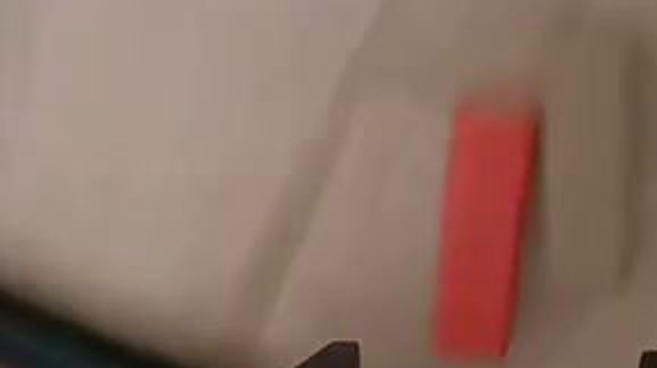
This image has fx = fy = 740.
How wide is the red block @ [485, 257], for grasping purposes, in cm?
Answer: 2.2 cm
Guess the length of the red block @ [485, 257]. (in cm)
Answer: 7.4 cm
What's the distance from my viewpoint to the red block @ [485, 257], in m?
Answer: 0.209 m
